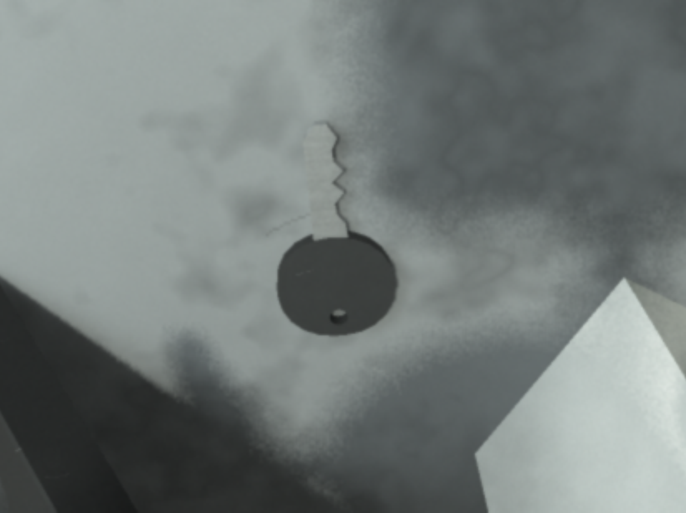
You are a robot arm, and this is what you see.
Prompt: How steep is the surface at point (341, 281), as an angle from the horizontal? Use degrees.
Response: 0

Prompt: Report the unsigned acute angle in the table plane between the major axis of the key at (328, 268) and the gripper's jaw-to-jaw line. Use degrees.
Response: 78

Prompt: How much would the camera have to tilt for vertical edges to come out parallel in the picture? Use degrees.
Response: 57

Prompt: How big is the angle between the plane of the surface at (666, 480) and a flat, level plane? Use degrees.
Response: 90

